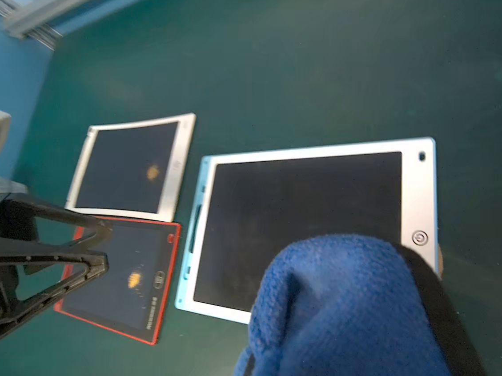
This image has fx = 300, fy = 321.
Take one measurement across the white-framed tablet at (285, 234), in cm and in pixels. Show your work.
Real size: about 28.7 cm
Edge pixels: (186, 243), (436, 221)
Size in the image = sqrt((436 - 186)^2 + (243 - 221)^2) = 251 px
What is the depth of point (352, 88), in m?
0.349
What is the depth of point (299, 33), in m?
0.408
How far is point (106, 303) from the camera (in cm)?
42.7
